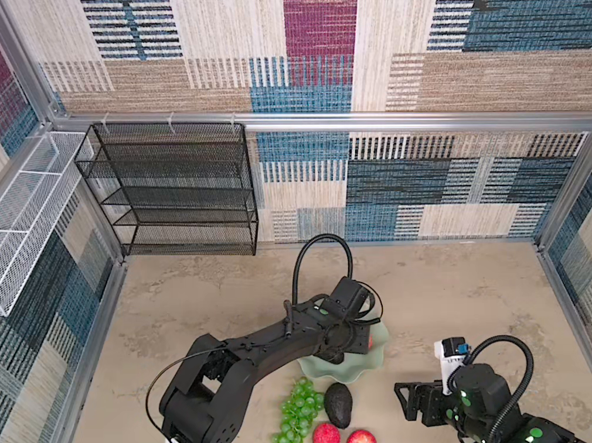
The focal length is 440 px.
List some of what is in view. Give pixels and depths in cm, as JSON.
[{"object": "black wire shelf rack", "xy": [166, 189], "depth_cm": 113.0}]
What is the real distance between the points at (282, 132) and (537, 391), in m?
0.80
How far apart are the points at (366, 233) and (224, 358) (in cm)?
77.6
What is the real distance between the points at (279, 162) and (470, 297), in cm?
58.0
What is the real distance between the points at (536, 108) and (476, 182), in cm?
21.6
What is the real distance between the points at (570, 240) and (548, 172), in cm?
19.5
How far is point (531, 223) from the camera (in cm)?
123.9
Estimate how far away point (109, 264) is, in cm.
125.2
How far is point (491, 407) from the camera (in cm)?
60.7
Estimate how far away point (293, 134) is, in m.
1.02
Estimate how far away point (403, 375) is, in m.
0.97
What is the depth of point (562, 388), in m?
0.96
